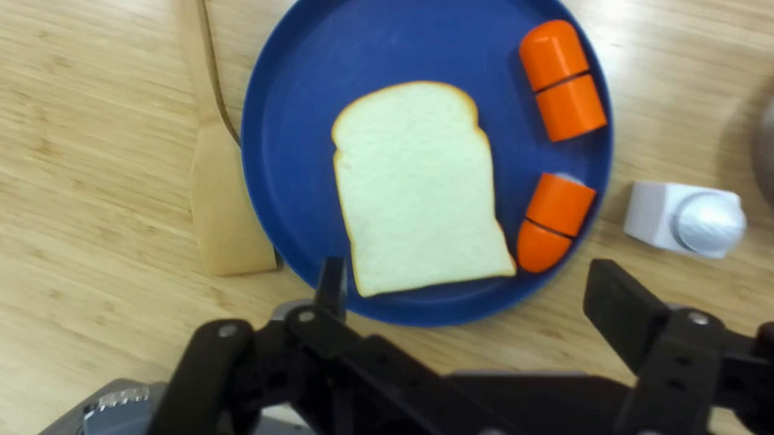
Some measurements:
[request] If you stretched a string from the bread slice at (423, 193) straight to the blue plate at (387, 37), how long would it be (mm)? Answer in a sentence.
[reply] The direct distance between the bread slice at (423, 193) and the blue plate at (387, 37) works out to 108 mm.
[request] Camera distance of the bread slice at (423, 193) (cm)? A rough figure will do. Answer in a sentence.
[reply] The bread slice at (423, 193) appears at a camera distance of 29 cm.
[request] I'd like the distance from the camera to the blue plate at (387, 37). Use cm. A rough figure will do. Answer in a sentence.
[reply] The camera is separated from the blue plate at (387, 37) by 30 cm.
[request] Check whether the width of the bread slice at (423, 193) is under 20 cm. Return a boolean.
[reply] true
